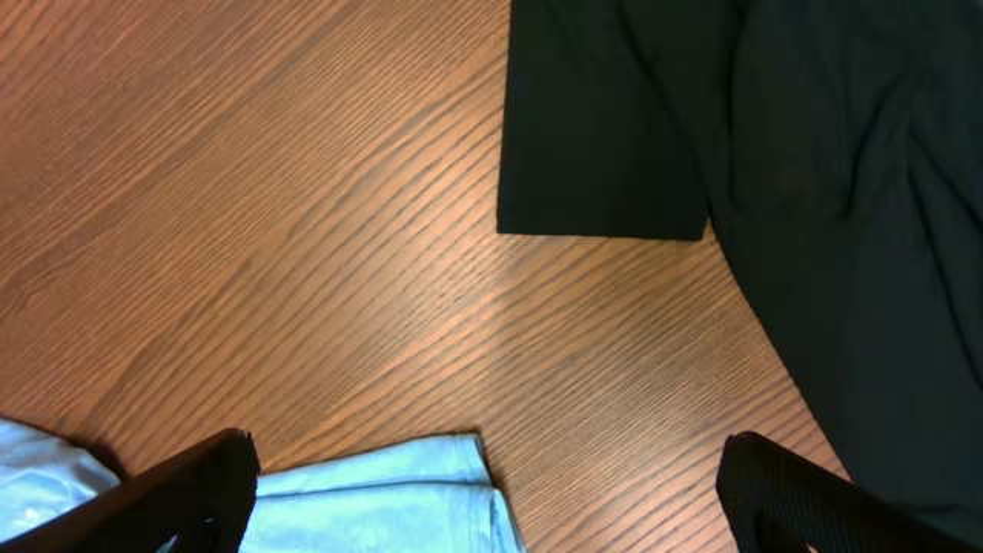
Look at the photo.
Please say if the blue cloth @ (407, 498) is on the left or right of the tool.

left

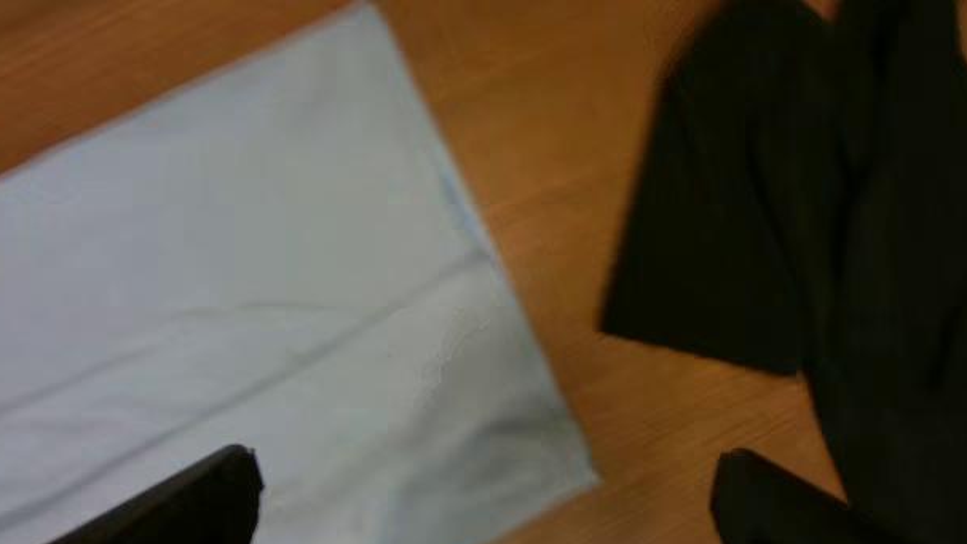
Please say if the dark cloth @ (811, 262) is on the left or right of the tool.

right

